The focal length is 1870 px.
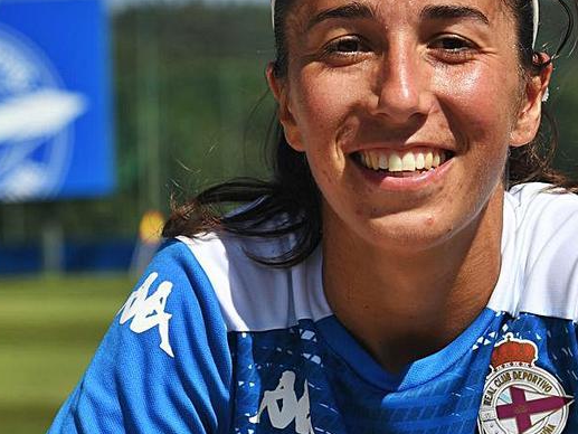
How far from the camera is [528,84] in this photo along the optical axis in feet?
8.66

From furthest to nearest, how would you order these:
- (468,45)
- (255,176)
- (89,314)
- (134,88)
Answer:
(134,88) → (89,314) → (255,176) → (468,45)

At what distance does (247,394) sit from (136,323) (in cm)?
19

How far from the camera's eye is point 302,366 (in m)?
2.67

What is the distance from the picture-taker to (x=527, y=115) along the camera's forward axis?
106 inches

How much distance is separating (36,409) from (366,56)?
9.87m

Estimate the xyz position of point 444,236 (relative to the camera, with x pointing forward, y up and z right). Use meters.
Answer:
(2.50, -0.03, 0.21)

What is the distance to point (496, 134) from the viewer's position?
98.5 inches

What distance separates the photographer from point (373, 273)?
260 cm

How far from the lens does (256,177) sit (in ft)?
9.81

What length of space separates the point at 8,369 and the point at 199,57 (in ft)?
104

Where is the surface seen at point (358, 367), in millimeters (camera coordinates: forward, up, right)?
(2628, -212, 98)

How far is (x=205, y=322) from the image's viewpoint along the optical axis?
8.65 feet

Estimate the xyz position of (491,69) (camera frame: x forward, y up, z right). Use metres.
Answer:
(2.48, 0.20, 0.27)

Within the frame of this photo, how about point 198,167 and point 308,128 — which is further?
point 198,167

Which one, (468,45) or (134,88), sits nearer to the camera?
(468,45)

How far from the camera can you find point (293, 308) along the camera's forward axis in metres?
2.69

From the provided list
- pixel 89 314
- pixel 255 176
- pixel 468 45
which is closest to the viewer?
pixel 468 45

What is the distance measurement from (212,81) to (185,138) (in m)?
4.14

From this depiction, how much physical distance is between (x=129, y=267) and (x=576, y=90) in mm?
10327

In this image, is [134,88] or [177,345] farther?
[134,88]

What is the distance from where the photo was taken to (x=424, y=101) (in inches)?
95.1

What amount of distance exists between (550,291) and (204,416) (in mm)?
514
